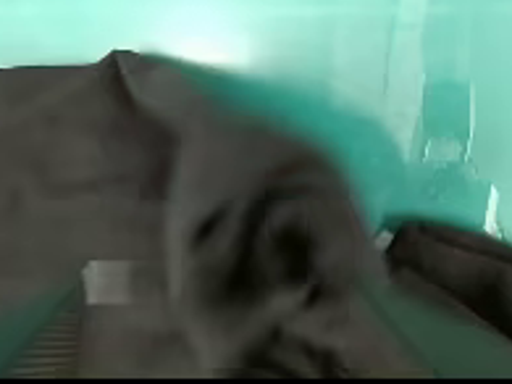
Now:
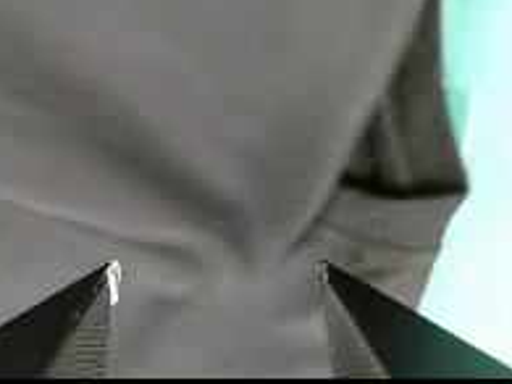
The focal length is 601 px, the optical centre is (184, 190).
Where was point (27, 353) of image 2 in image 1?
on the gripper
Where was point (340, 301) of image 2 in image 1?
on the gripper
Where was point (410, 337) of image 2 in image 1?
on the gripper
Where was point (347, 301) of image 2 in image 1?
on the gripper
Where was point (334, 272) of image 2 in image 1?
on the gripper
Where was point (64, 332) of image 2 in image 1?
on the gripper
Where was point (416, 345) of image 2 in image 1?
on the gripper
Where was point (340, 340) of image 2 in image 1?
on the gripper
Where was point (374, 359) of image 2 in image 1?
on the gripper
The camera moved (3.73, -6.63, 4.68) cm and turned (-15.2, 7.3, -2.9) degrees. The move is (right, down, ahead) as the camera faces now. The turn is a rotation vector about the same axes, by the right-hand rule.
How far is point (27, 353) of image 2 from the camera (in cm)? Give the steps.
In image 1: it moves with the camera, so can't triangulate
Depth by eye ~ 11.3 cm
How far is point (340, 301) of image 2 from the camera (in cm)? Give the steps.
In image 1: it moves with the camera, so can't triangulate
Depth by eye ~ 14.2 cm
